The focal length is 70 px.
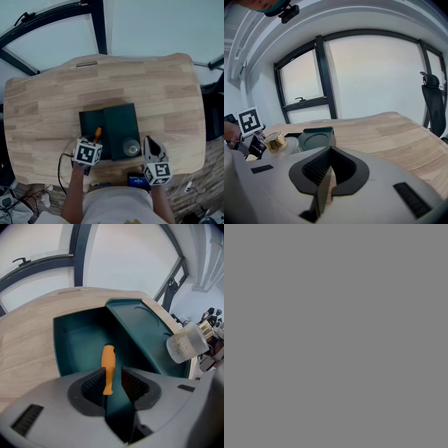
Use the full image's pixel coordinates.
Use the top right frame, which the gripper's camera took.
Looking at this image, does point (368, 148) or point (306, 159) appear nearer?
point (306, 159)

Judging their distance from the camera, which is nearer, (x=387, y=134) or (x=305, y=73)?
(x=387, y=134)

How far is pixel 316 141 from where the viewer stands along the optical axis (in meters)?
0.19

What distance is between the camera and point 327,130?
24.6cm

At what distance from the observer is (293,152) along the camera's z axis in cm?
7.0

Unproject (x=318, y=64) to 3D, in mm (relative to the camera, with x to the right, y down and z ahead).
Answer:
(-197, -560, 671)

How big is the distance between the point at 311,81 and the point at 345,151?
922mm

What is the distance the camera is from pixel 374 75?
67.0 centimetres

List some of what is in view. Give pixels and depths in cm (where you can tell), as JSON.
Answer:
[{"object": "office chair", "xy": [432, 109]}, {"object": "gold lid", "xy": [274, 141], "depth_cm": 6.0}]

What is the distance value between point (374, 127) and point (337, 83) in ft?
2.14

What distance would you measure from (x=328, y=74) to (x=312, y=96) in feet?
1.20

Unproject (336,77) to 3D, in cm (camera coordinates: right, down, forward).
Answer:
(1.0, -41.8, 75.6)

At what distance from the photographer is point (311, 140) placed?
0.20 m

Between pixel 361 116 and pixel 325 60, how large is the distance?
2.624 ft

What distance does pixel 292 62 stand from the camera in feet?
2.46

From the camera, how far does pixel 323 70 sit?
0.67 m

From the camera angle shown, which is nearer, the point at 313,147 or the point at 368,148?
the point at 313,147

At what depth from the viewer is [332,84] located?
0.73m
